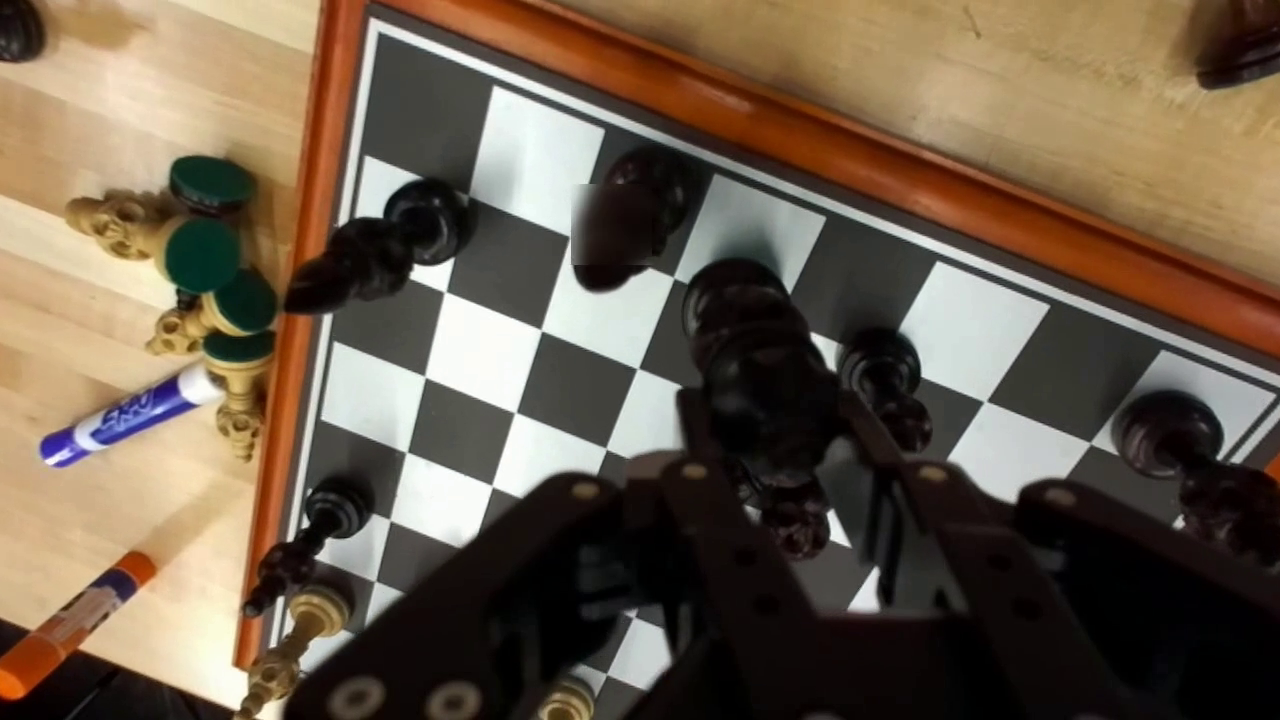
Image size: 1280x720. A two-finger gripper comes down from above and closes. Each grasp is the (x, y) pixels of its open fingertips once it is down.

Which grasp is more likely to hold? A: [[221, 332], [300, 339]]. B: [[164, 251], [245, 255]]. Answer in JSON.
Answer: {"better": "B", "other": "slips"}

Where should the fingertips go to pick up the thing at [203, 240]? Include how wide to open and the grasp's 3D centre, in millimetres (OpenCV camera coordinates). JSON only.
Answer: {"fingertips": [[141, 258], [274, 273]], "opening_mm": 56, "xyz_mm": [-168, -37, 285]}

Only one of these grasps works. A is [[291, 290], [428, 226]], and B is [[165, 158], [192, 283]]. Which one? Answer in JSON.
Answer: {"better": "A", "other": "misses"}

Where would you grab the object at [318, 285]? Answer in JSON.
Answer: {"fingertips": [[323, 208], [393, 317]]}

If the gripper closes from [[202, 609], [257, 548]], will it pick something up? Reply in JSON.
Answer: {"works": false, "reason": "misses"}

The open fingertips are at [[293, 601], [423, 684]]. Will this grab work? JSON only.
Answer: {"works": false, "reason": "misses"}

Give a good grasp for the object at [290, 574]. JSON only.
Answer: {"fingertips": [[263, 525], [332, 583]]}

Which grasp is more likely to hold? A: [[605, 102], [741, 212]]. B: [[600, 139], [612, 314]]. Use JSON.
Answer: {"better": "B", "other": "misses"}

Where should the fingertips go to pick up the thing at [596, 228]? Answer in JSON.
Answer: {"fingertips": [[553, 173], [681, 279]]}

